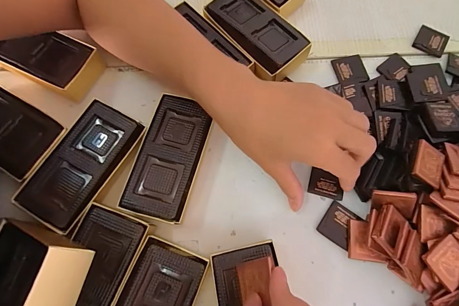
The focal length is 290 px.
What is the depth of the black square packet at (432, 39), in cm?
33.4
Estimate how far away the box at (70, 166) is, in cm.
27.3
